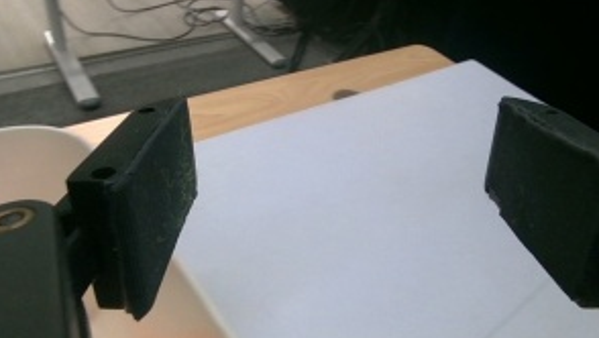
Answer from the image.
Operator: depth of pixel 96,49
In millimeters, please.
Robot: 1828 mm
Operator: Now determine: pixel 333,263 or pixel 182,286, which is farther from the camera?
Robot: Pixel 333,263
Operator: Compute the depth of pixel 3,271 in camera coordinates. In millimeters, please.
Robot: 60 mm
